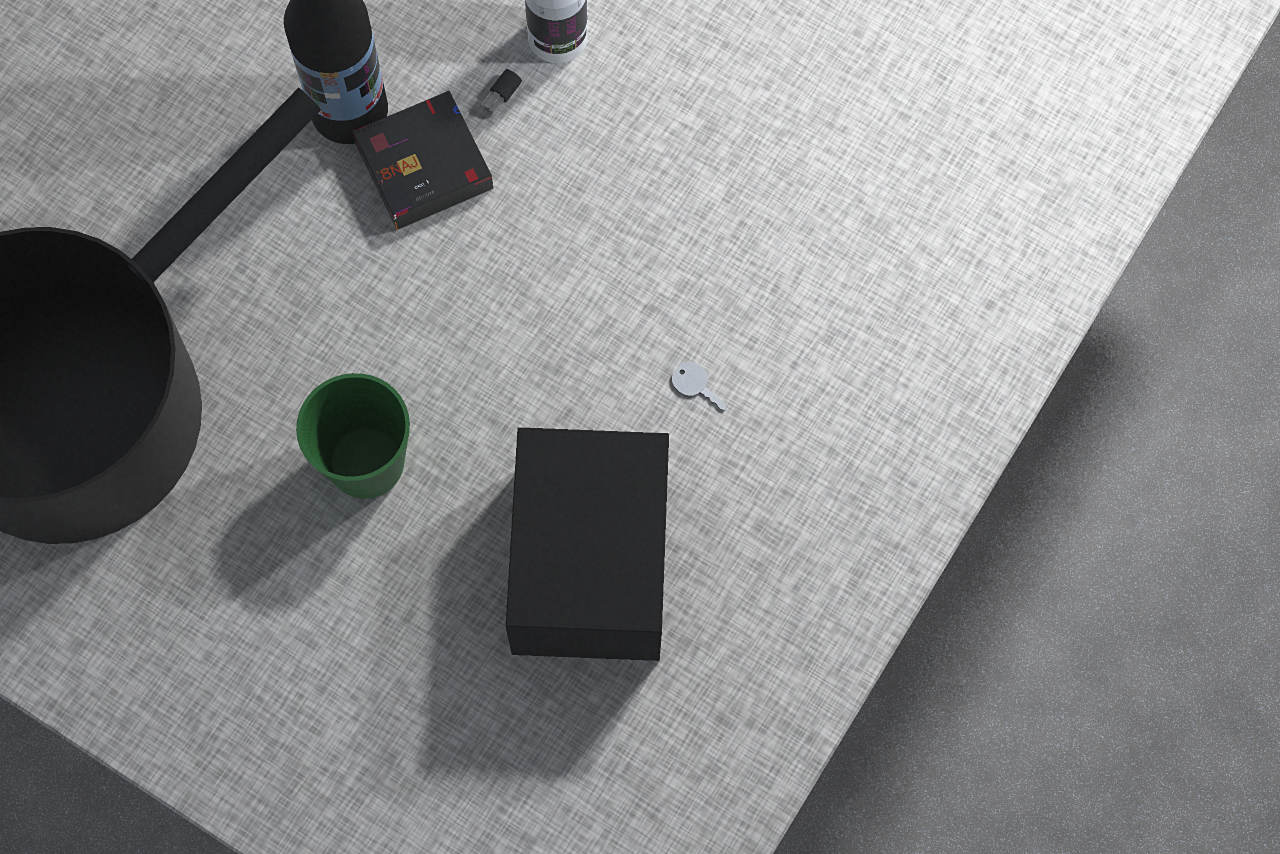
> how far between the box at (423, 160) and the plug at (501, 91)
0.09 m
> Could you estimate how far the plug at (501, 91) is from the camera?
1.64 m
> Where along the depth axis is pixel (78, 409), counting from the camera?
1.57 m
> Estimate the camera's range to the cup at (355, 433).
1.57 m
> What's the z-distance of the box at (423, 160) from the camera?
1.61 m
> Quick check: how far is pixel (842, 494) from the key at (694, 382)?
0.14 m
> Estimate depth: pixel (294, 384).
1.58 m
> Find out if the key at (694, 382) is farther than 0.83 m from the camera
yes
